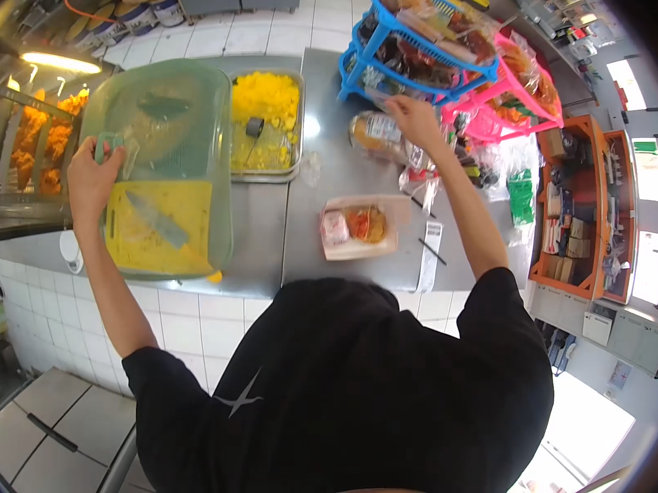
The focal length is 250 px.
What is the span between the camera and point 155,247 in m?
0.558

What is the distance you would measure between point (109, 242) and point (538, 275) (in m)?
3.083

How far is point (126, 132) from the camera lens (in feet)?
1.523

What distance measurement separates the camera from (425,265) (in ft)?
2.330

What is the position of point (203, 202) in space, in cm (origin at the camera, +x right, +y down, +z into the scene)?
(-31.8, -11.7, 58.3)

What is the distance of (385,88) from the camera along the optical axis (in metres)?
0.586

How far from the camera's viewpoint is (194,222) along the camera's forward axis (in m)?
0.578

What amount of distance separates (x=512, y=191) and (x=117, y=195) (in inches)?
51.56

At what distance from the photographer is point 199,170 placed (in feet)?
1.900

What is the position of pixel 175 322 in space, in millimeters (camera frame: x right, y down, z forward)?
(-1003, 501, 1385)

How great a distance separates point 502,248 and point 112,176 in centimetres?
61.4

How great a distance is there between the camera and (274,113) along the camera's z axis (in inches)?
21.85

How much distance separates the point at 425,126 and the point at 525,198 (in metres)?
0.683

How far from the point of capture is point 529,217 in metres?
0.760

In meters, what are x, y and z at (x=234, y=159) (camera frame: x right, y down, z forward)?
(-0.232, -0.219, 0.572)

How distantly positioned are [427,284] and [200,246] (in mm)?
647

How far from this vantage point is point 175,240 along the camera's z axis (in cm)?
56.9

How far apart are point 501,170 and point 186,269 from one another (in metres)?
1.041
